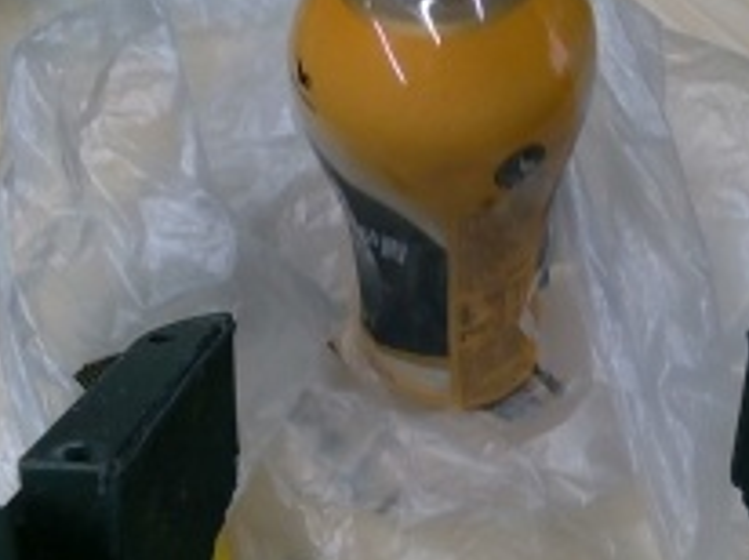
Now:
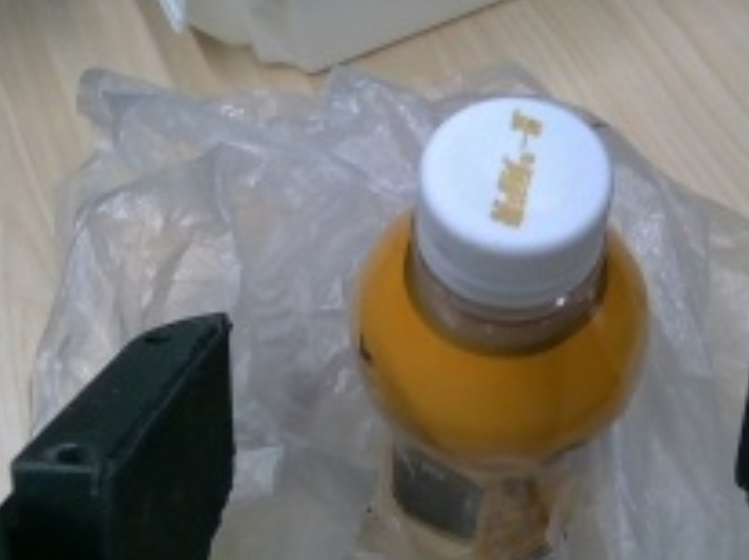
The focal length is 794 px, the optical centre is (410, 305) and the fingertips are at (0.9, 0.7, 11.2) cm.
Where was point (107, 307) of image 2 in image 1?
[50, 128]
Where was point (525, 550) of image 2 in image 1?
[507, 383]
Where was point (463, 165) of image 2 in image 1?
out of view
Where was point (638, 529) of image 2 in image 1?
[615, 305]
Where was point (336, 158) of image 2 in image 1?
out of view
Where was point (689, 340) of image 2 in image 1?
[644, 104]
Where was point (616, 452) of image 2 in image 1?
[580, 220]
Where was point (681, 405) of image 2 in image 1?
[642, 165]
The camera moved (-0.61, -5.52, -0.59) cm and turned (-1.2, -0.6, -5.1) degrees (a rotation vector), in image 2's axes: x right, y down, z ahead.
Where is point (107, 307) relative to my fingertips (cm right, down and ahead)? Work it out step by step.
In image 1: (50, 128)
Lens distortion: small
Without the rotation = (50, 128) rotated by (1.2, 0.6, 5.1) degrees = (76, 80)
Shift in y = 80 - 307 = -227 px
Pixels from centre = 80 - 305 = -225 px
Depth = (focal length * move down - pixels from centre * move ahead) / shift = (794 * (-5.52) - (-225) * (-0.59)) / (-227) = (-4382.88 - 132.75) / (-227) = -4515.63 / (-227) = 19.9 cm
Right of the camera = (x - centre x) * depth / focal length = (107 - 410) * 19.9 / 794 = -7.6 cm
Down from the camera = (y - centre y) * depth / focal length = (307 - 305) * 19.9 / 794 = 0.1 cm
Offset = (right, down, depth) - fingertips = (-7.6, 0.1, 19.9) - (0.9, 0.7, 11.2) = (-8.5, -0.6, 8.7) cm
Between the fingers? no
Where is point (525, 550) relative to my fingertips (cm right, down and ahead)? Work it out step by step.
In image 1: (507, 383)
Lens distortion: small
Without the rotation = (507, 383) rotated by (1.2, 0.6, 5.1) degrees = (509, 375)
Shift in y = 375 - 550 = -175 px
Pixels from centre = 375 - 305 = 70 px
Depth = (focal length * move down - pixels from centre * move ahead) / shift = (794 * (-5.52) - 70 * (-0.59)) / (-175) = (-4382.88 - (-41.3)) / (-175) = -4341.58 / (-175) = 24.8 cm
Right of the camera = (x - centre x) * depth / focal length = (525 - 410) * 24.8 / 794 = 3.6 cm
Down from the camera = (y - centre y) * depth / focal length = (550 - 305) * 24.8 / 794 = 7.7 cm
Offset = (right, down, depth) - fingertips = (3.6, 7.7, 24.8) - (0.9, 0.7, 11.2) = (2.7, 7.0, 13.6) cm
Between the fingers? no
